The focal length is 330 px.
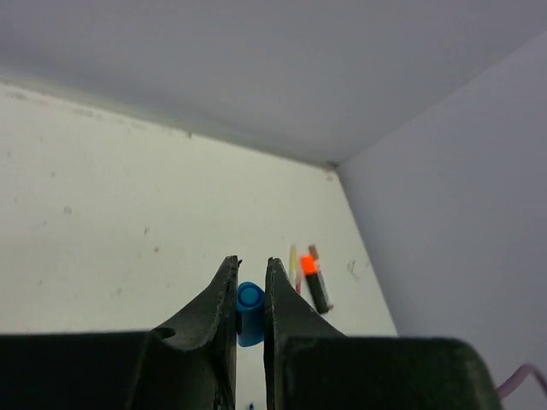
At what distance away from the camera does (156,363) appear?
0.136 feet

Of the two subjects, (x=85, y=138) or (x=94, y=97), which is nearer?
(x=85, y=138)

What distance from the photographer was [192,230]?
0.472 meters

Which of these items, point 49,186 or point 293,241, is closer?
point 49,186

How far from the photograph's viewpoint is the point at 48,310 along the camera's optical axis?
312mm

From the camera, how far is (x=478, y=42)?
60.4 centimetres

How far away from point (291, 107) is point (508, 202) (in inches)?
18.71

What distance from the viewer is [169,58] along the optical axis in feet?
1.477

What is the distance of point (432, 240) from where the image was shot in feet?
2.466

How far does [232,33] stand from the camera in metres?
0.444

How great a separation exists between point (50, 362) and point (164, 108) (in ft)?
1.822

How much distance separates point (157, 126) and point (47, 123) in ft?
0.500

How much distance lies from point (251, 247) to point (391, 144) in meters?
0.499

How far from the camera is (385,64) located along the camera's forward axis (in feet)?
1.933

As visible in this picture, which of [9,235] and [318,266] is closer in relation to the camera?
[9,235]

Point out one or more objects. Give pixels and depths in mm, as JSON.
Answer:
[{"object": "blue cap", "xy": [250, 301], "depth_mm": 119}, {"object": "orange-ended pen", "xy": [314, 286], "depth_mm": 588}]

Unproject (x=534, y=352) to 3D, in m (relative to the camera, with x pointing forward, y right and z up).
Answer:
(0.612, 0.475, -0.269)

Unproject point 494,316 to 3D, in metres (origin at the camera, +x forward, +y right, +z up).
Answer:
(0.658, 0.431, -0.218)
